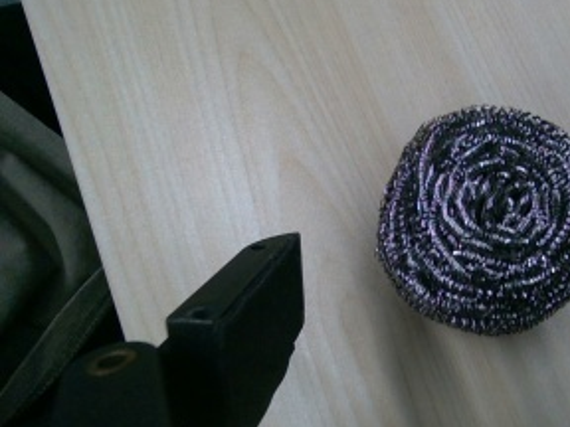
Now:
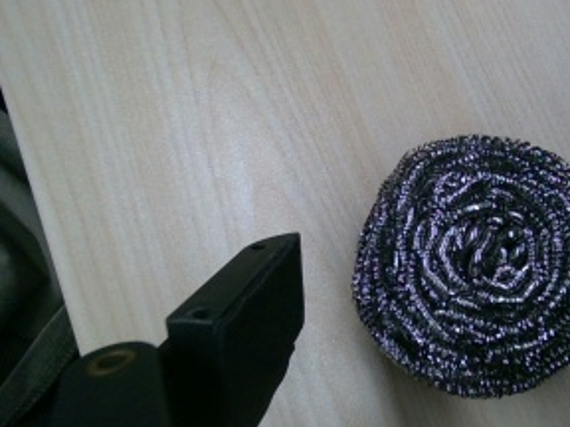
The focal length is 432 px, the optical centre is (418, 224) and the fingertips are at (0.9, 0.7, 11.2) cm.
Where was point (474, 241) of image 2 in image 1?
[486, 192]
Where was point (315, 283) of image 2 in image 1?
[338, 248]
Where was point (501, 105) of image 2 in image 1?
[501, 90]
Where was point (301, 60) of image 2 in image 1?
[322, 50]
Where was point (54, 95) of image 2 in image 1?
[94, 81]
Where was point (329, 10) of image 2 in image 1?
[346, 7]
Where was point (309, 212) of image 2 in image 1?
[331, 184]
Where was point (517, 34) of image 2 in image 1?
[514, 29]
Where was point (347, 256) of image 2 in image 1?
[365, 221]
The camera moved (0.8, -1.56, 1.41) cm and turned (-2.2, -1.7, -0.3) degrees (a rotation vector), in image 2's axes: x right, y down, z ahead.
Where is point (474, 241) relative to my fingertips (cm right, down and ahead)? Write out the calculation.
Same point in image 1: (486, 192)
Lens distortion: small
Without the rotation = (486, 192) rotated by (2.2, 1.7, 0.3) degrees = (500, 175)
Disparity in y = 175 - 241 = -66 px
Pixels from centre = 175 - 224 = -49 px
Depth = (focal length * move down - pixels from centre * move ahead) / disparity = (432 * (-1.56) - (-49) * 1.41) / (-66) = (-673.92 - (-69.09)) / (-66) = -604.83 / (-66) = 9.2 cm
Right of the camera = (x - centre x) * depth / focal length = (474 - 418) * 9.2 / 432 = 1.2 cm
Down from the camera = (y - centre y) * depth / focal length = (241 - 224) * 9.2 / 432 = 0.4 cm
From the fingertips = (right, down, depth) - fingertips = (1.2, 0.4, 9.2) - (0.9, 0.7, 11.2) = (0.3, -0.3, -2.0) cm
Is that point where the fingertips would close? yes
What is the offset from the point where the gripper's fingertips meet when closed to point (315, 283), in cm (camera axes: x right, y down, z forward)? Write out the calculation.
Same point in image 1: (338, 248)
Lens distortion: small
Without the rotation = (338, 248) rotated by (2.2, 1.7, 0.3) degrees = (351, 231)
Disparity in y = 231 - 283 = -52 px
Pixels from centre = 231 - 224 = 7 px
Depth = (focal length * move down - pixels from centre * move ahead) / disparity = (432 * (-1.56) - 7 * 1.41) / (-52) = (-673.92 - 9.87) / (-52) = -683.79 / (-52) = 13.1 cm
Right of the camera = (x - centre x) * depth / focal length = (315 - 418) * 13.1 / 432 = -3.1 cm
Down from the camera = (y - centre y) * depth / focal length = (283 - 224) * 13.1 / 432 = 1.8 cm
From the fingertips = (right, down, depth) - fingertips = (-3.1, 1.8, 13.1) - (0.9, 0.7, 11.2) = (-4.0, 1.1, 1.9) cm
Is that point where the fingertips would close? no
